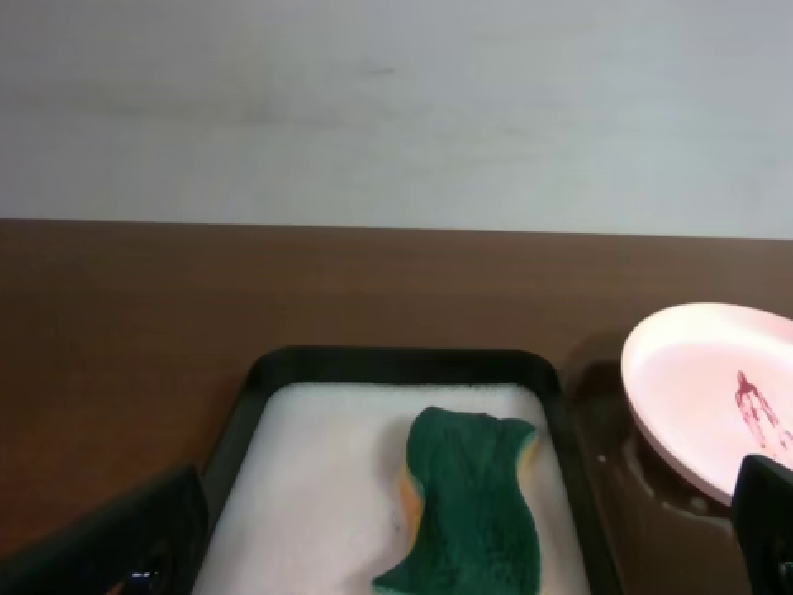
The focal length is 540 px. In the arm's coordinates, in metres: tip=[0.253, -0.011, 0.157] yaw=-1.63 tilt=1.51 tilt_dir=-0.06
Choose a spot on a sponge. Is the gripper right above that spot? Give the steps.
Sponge: at (466, 521)
Going straight down, the gripper lands: below the picture
Offset right in the picture ≈ 0.006 m
Offset up in the picture ≈ 0.099 m
Picture right, in the arm's axes = (cos(yaw), sin(yaw)) = (cos(-1.63), sin(-1.63)) = (-0.059, -0.998)
Picture up, in the arm's axes = (-sin(yaw), cos(yaw)) = (0.998, -0.059)
Move = offset right × picture right + offset up × picture up = 0.006 × (-0.059, -0.998) + 0.099 × (0.998, -0.059) = (0.098, -0.012) m
Target = tip + move = (0.253, -0.011) + (0.098, -0.012) = (0.351, -0.023) m
Distance to move = √(0.098² + (-0.012)²) = 0.099 m
Lined up (within 0.02 m)? 0.099 ≥ 0.02, so no
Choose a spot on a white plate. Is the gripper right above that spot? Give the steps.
White plate: at (762, 418)
Going straight down, the gripper lands: below the picture
Offset right in the picture ≈ 0.201 m
Offset up in the picture ≈ 0.201 m
Picture right, in the arm's axes = (cos(yaw), sin(yaw)) = (cos(-1.63), sin(-1.63)) = (-0.059, -0.998)
Picture up, in the arm's axes = (-sin(yaw), cos(yaw)) = (0.998, -0.059)
Move = offset right × picture right + offset up × picture up = 0.201 × (-0.059, -0.998) + 0.201 × (0.998, -0.059) = (0.189, -0.212) m
Target = tip + move = (0.253, -0.011) + (0.189, -0.212) = (0.442, -0.223) m
Distance to move = √(0.189² + (-0.212)²) = 0.284 m
Lined up (within 0.02 m)? 0.284 ≥ 0.02, so no
